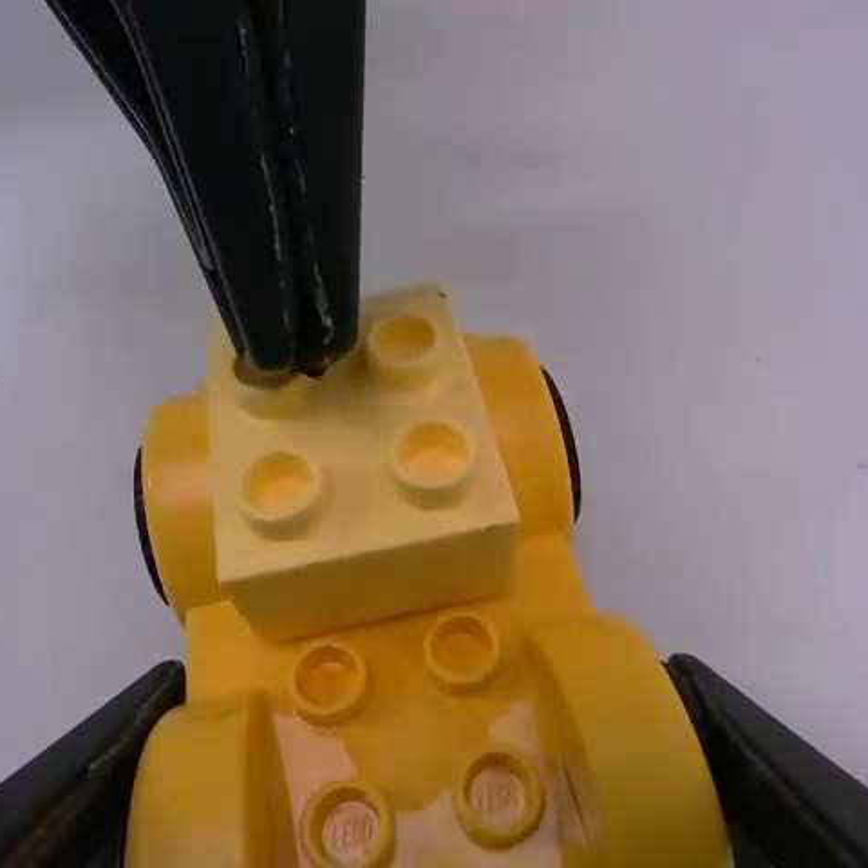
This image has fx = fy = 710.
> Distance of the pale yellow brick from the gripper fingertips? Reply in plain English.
From the end effector fingertips to the pale yellow brick it is 3.5 centimetres.
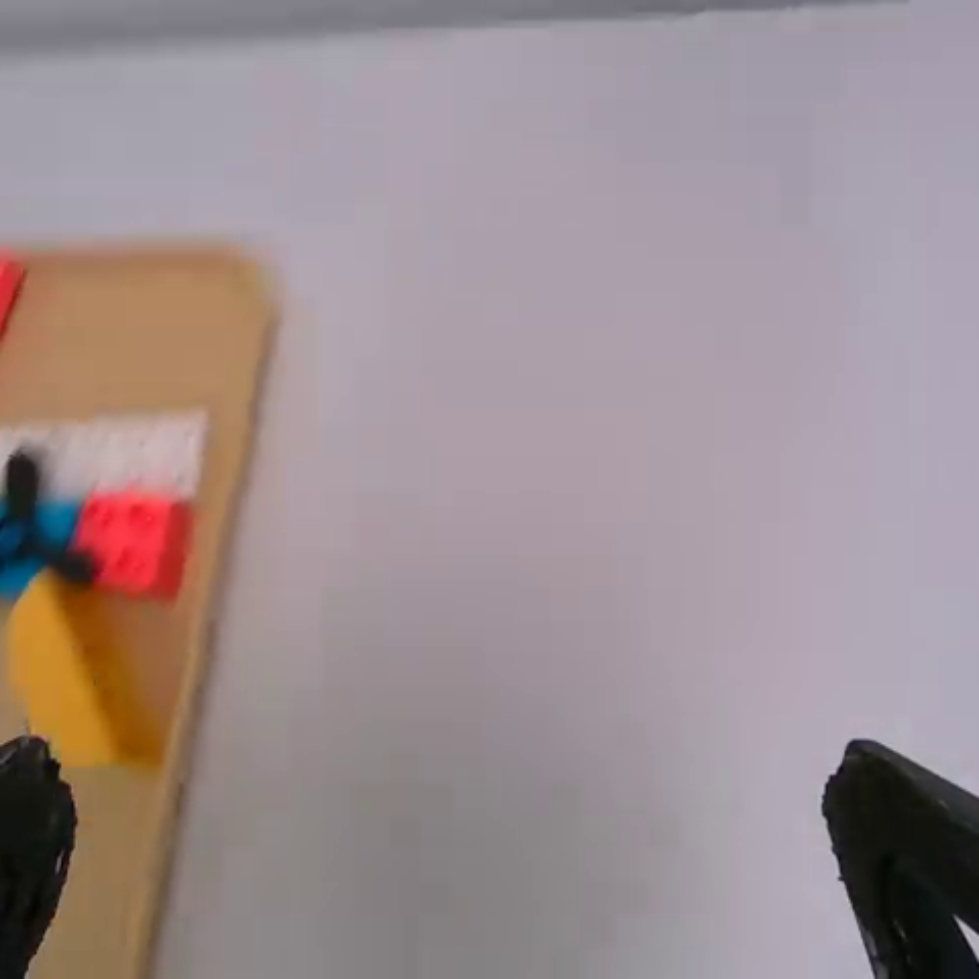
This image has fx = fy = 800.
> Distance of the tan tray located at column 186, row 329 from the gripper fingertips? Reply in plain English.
From the end effector fingertips to the tan tray it is 25.1 centimetres.
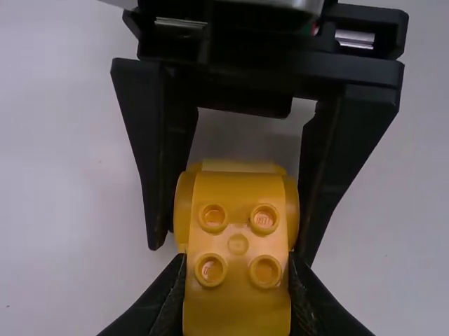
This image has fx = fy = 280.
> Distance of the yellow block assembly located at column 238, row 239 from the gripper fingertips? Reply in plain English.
From the end effector fingertips to the yellow block assembly located at column 238, row 239 it is 1.3 centimetres.
